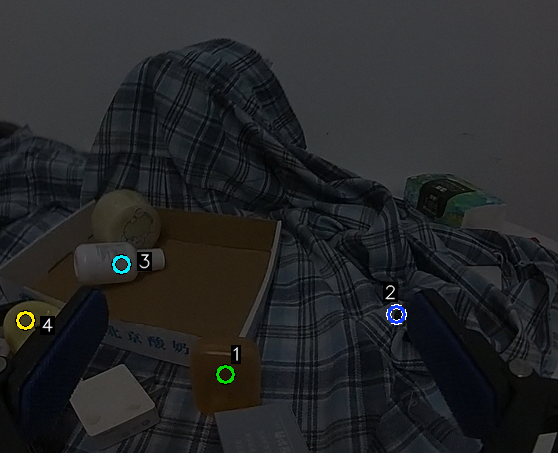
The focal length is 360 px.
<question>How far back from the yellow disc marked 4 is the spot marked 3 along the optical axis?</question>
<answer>About 9.7cm.</answer>
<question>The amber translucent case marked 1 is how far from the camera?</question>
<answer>Roughly 19.4cm from the viewpoint.</answer>
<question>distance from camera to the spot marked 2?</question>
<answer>Maybe 26.9cm.</answer>
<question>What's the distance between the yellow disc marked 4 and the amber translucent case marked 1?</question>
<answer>roughly 16.0cm</answer>
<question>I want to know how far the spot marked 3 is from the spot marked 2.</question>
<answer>Best guess: 24.6cm.</answer>
